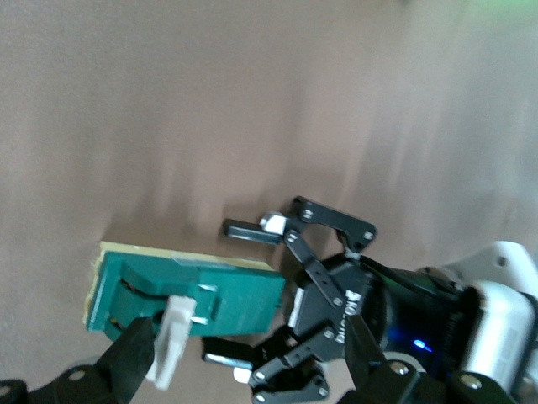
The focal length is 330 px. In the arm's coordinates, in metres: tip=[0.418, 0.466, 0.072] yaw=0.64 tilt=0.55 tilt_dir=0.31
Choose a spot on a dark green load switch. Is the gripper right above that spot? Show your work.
Dark green load switch: at (239, 295)
Going straight down, the gripper lands at: (216, 282)
Error right in the picture ~ 0.016 m
Error up in the picture ~ -0.014 m
Picture right, in the arm's axes = (cos(yaw), sin(yaw)) = (cos(0.64), sin(0.64)) = (0.802, 0.597)
Picture up, in the arm's axes = (-sin(yaw), cos(yaw)) = (-0.597, 0.802)
Move = error right * picture right + error up * picture up = 0.016 * (0.802, 0.597) + (-0.014) * (-0.597, 0.802) = (0.021, -0.002) m
Goal = tip + move = (0.418, 0.466) + (0.021, -0.002) = (0.439, 0.464) m
Length of the move = sqrt(0.021**2 + (-0.002)**2) = 0.021 m
Lined up (within 0.02 m)? 0.021 >= 0.02, so no
